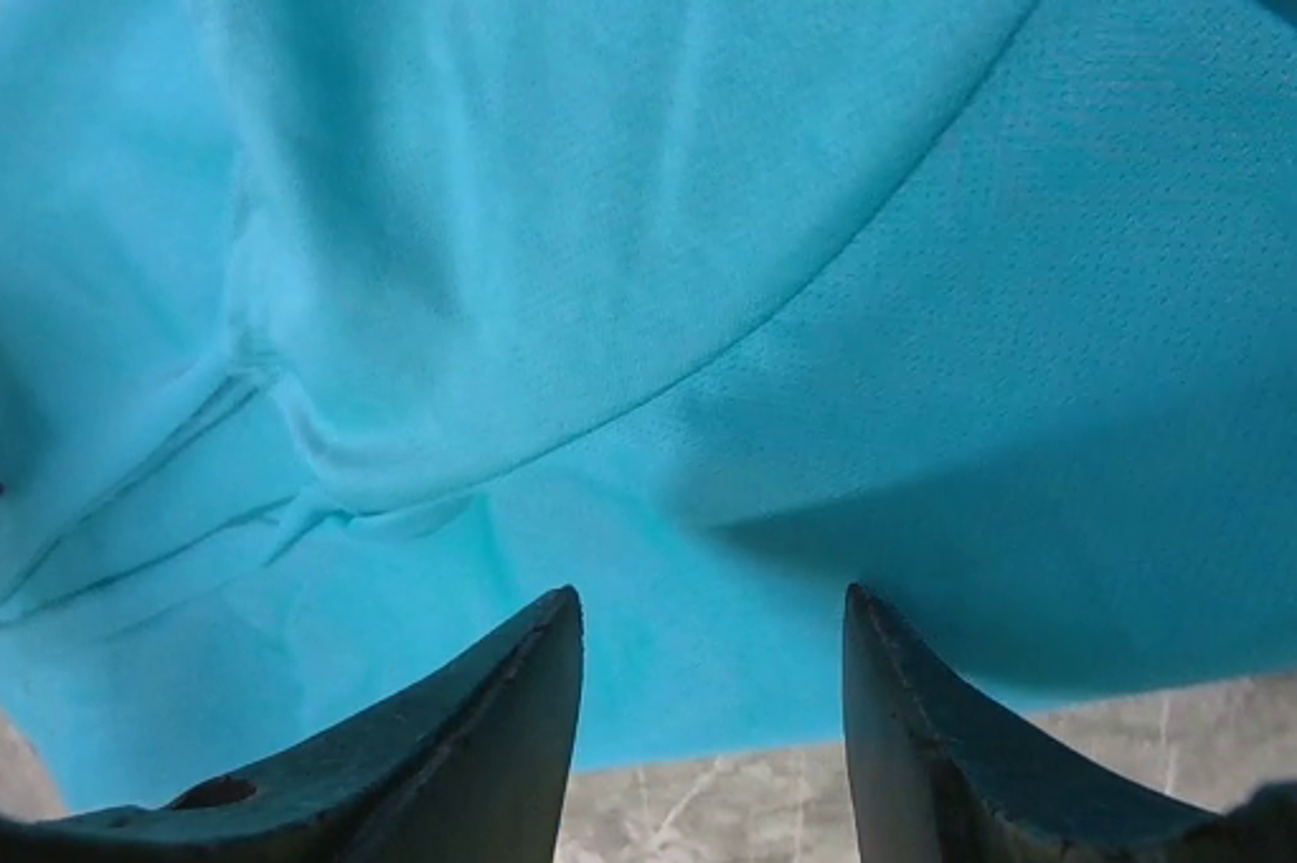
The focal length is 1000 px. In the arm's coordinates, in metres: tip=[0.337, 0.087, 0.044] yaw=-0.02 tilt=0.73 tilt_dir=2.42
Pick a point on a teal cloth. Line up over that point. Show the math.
Teal cloth: pixel (1036, 262)
Where the gripper would land: (799, 549)
Offset right in the image ~ 0.034 m
Offset up in the image ~ 0.052 m
Image right, in the arm's axes = (cos(yaw), sin(yaw)) = (cos(-0.02), sin(-0.02)) = (1.000, -0.020)
Image up, in the arm's axes = (-sin(yaw), cos(yaw)) = (0.020, 1.000)
Move = offset right * image right + offset up * image up = 0.034 * (1.000, -0.020) + 0.052 * (0.020, 1.000) = (0.035, 0.051) m
Target = tip + move = (0.337, 0.087) + (0.035, 0.051) = (0.372, 0.138) m
Distance to move = sqrt(0.035**2 + 0.051**2) = 0.062 m
Already lined up (within 0.02 m)? 0.062 >= 0.02, so no
